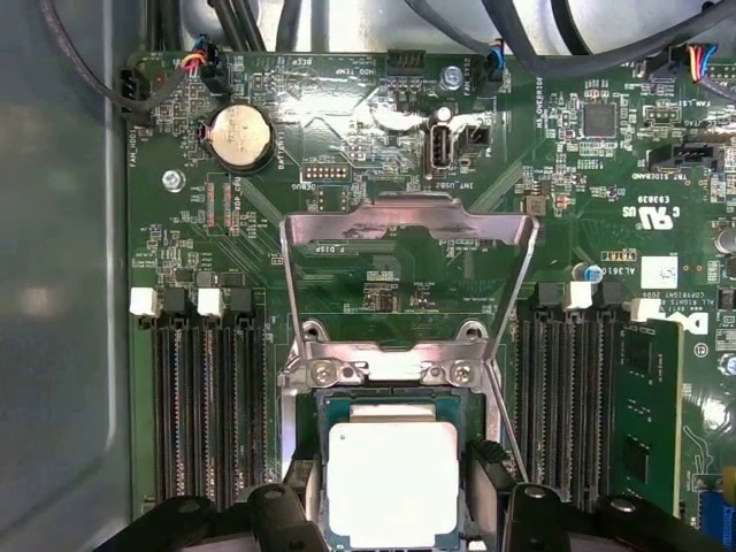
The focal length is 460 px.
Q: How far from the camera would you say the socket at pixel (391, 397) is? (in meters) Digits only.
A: 0.155
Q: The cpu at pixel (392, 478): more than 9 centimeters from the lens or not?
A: Yes.
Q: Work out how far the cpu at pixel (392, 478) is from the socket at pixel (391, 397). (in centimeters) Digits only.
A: 2.6
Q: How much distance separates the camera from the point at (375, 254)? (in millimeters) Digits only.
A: 159
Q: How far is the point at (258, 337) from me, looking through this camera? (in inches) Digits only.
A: 6.2
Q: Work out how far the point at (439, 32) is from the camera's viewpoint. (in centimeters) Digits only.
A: 17.0
